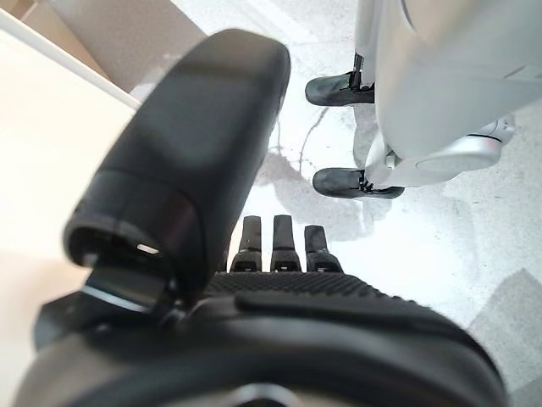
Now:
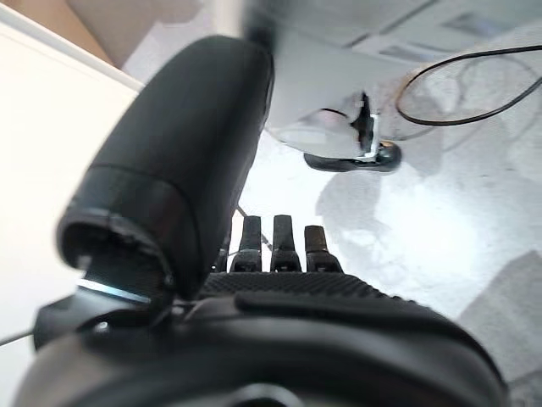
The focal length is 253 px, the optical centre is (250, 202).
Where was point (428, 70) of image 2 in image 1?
hidden
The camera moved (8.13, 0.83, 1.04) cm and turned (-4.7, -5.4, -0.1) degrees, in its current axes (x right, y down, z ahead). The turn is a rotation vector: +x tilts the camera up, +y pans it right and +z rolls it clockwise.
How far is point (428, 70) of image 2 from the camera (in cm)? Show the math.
Same point in image 1: hidden, so can't triangulate
Depth by eye ≈ 49.1 cm
